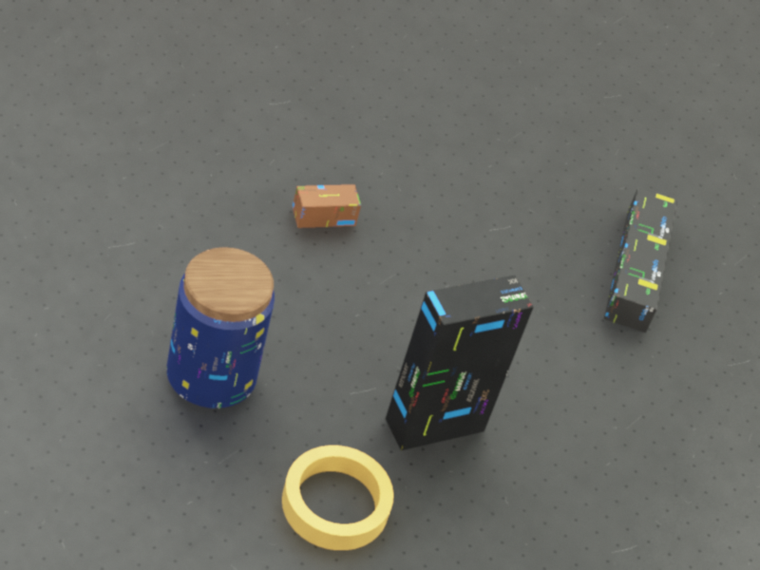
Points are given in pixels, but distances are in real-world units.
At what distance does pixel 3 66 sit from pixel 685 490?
2.881 feet

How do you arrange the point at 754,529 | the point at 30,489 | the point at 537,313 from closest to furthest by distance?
the point at 30,489
the point at 754,529
the point at 537,313

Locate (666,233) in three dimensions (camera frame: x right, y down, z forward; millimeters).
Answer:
(315, -57, 1831)

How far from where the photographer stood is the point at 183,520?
1.508 metres

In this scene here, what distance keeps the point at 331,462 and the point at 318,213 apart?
0.319 metres

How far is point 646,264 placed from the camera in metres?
1.792

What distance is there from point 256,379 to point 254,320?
0.353ft

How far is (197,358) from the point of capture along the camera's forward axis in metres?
1.544

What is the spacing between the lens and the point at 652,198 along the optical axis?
1.865 metres

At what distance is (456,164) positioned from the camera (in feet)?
6.230

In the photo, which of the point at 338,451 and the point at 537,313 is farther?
the point at 537,313

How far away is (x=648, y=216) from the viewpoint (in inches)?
72.60

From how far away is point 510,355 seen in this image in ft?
5.104

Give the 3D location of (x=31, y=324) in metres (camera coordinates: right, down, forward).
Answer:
(-0.340, 0.038, 1.625)

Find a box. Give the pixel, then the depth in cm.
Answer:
(326, 206), 176.7 cm

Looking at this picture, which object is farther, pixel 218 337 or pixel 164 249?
pixel 164 249

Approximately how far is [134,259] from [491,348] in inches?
15.91

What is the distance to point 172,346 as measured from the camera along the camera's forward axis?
5.160 feet
